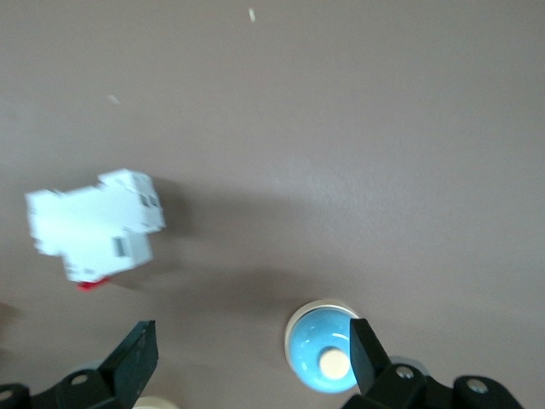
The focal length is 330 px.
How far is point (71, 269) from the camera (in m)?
0.225
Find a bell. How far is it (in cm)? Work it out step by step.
Location: (324, 358)
Edges: (320, 391), (321, 300)
Apparent size = sqrt((321 - 320)**2 + (391 - 300)**2) = 91 px
Real size ~ 6.2 cm
Distance from the camera = focal length * real size / apparent size = 330 * 6.2 / 91 = 22.5 cm
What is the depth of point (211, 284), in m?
0.259
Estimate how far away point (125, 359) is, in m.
0.118
